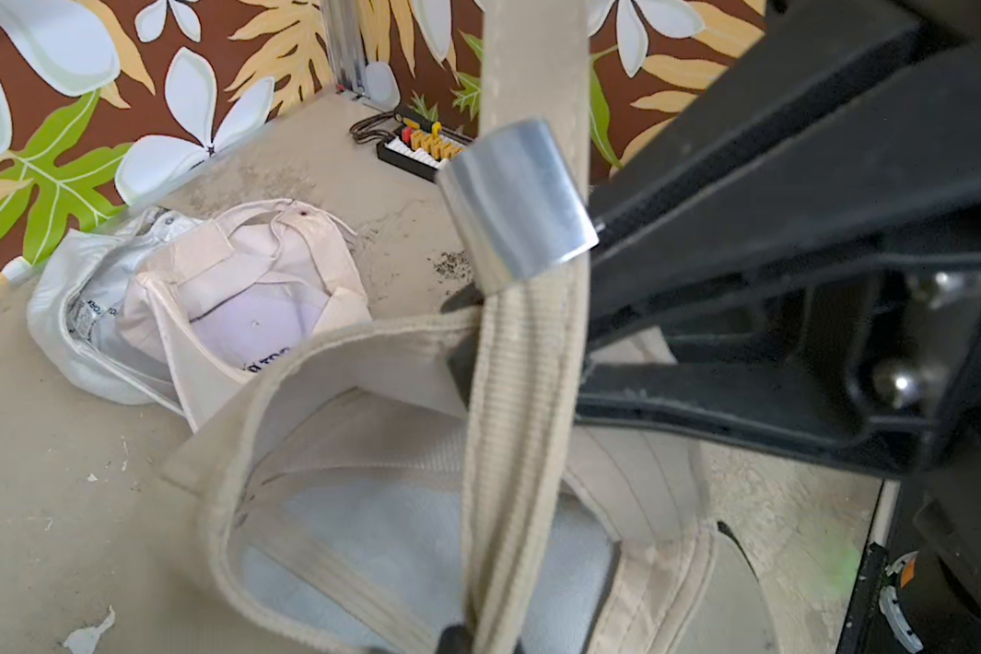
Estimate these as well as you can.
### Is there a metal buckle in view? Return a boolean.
true

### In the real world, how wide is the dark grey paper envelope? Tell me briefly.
I can't spot any dark grey paper envelope.

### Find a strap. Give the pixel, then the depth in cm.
(524, 393), 8.7 centimetres

